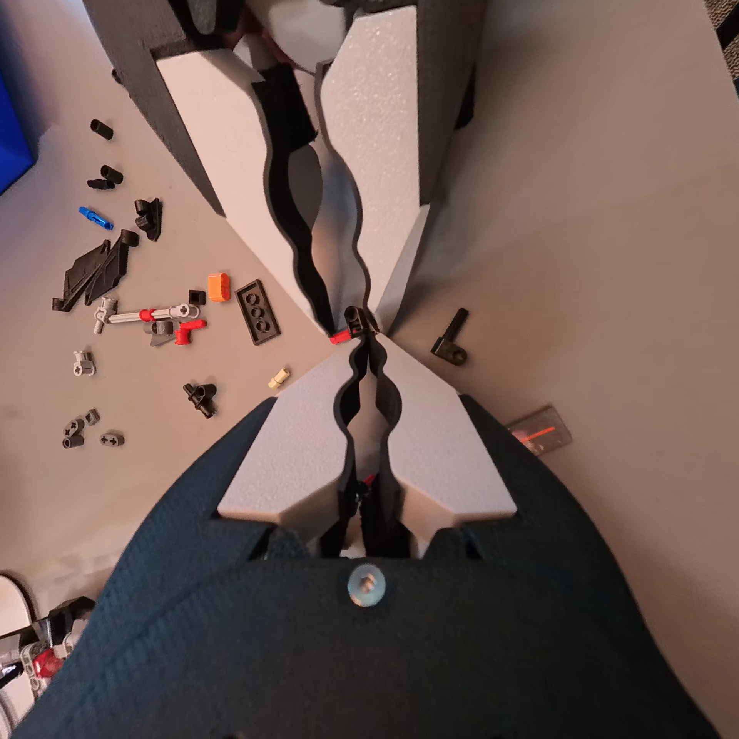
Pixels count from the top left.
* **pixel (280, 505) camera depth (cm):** 6.4
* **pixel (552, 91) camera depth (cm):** 12.9
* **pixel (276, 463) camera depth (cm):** 7.4
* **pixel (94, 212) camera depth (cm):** 19.4
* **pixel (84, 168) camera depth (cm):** 19.9
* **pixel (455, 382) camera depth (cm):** 14.4
